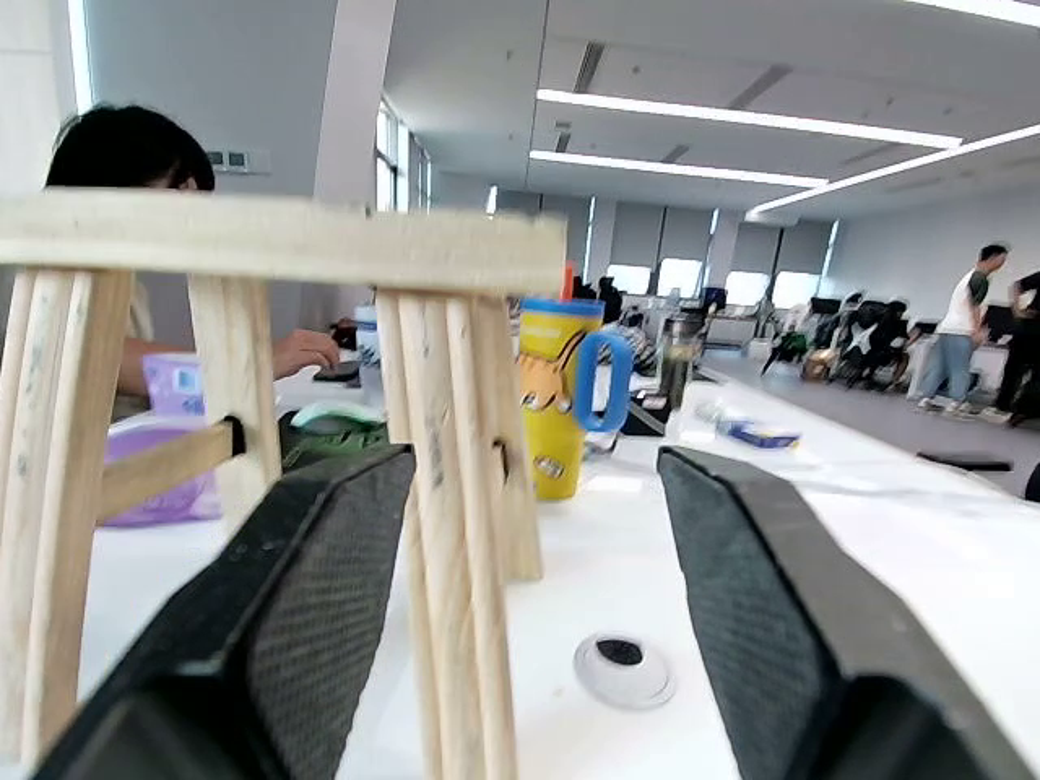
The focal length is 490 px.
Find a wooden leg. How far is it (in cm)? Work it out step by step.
Location: (247, 397)
Edges: (207, 405), (273, 396)
Size in the image = √((273 − 207)² + (405 − 396)²) = 67 px
Real size ≈ 3.5 cm
Distance = focal length × real size ÷ size in the image = 490 × 3.5 ÷ 67 = 25.6 cm
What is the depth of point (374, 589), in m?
0.08
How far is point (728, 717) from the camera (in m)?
0.07
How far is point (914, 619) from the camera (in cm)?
5.3
